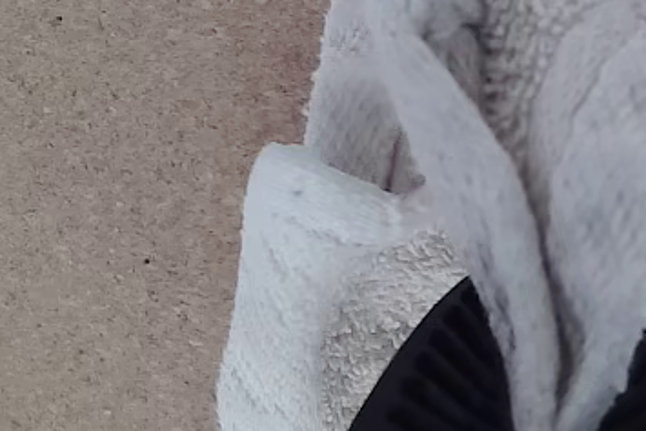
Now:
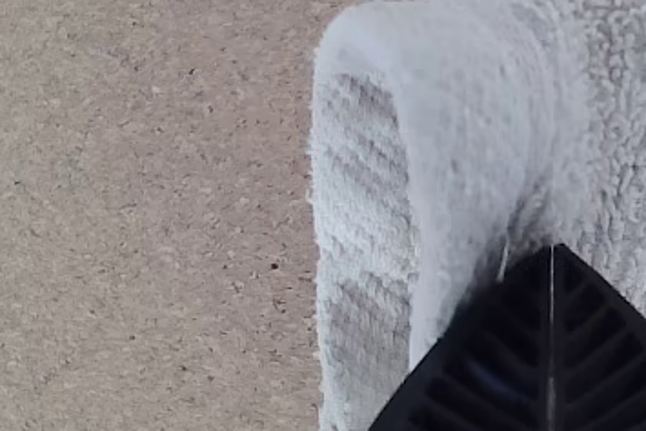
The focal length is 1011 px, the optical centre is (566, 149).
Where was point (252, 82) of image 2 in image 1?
[121, 101]
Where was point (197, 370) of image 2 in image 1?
[91, 352]
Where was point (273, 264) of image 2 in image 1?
[146, 259]
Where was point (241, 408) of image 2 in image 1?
[128, 384]
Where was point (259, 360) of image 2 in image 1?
[139, 344]
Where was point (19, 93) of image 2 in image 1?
out of view
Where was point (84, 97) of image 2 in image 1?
out of view
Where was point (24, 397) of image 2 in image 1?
out of view
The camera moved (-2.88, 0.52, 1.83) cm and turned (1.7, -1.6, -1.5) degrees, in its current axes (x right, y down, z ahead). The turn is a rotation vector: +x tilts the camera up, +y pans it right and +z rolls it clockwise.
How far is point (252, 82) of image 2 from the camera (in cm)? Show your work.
Match in image 1: (121, 101)
Lens distortion: too large to triangulate
Depth by eye ≈ 16.8 cm
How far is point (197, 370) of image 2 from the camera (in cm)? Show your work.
Match in image 1: (91, 352)
Lens distortion: too large to triangulate
Depth by eye ≈ 17.1 cm
